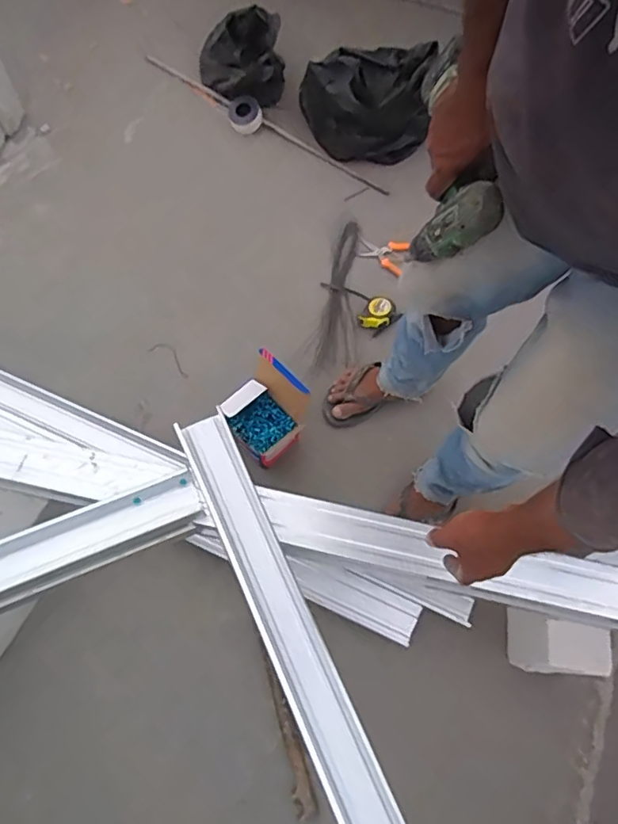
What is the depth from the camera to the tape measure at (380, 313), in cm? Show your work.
Opposite edges: (389, 299), (369, 331)
Actual span parallel to the image plane ≈ 9.0 cm
Apparent span = √((389 − 369)² + (331 − 299)²) = 38 px
Focal length ≈ 560 px
Distance from the camera = focal length × actual span / apparent span = 560 × 9.0 / 38 = 132.6 cm
